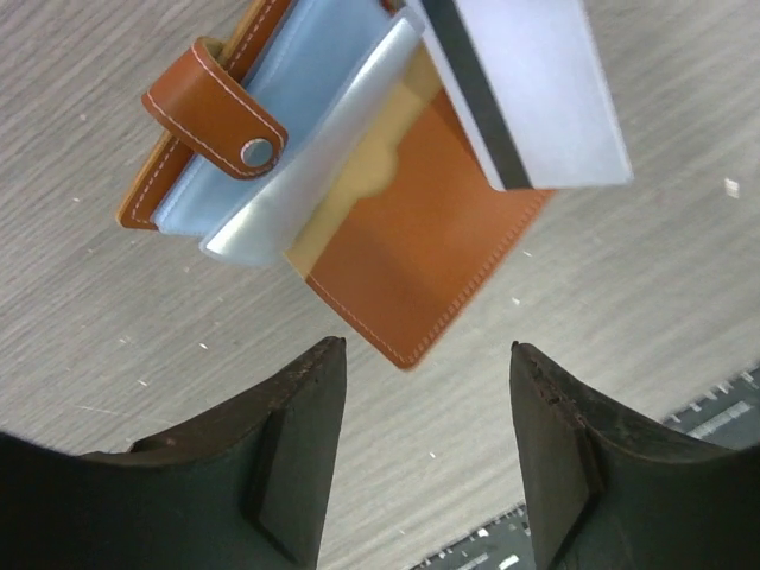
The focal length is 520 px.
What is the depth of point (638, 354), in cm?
25.8
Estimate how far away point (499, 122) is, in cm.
15.9
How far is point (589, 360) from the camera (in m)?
0.256
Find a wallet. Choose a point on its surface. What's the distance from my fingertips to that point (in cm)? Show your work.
Where the fingertips would meet: pixel (425, 349), depth ≈ 14.9 cm
Wallet: pixel (310, 169), depth ≈ 15.9 cm
Ahead = object depth - fingertip depth = 15.9 - 14.9 = 1.0 cm
Right of the fingertips ≈ -3.6 cm
Down from the fingertips ≈ -5.5 cm
Distance = √(ahead² + right² + down²) = √(1.0² + (-3.6)² + (-5.5)²) = 6.6 cm
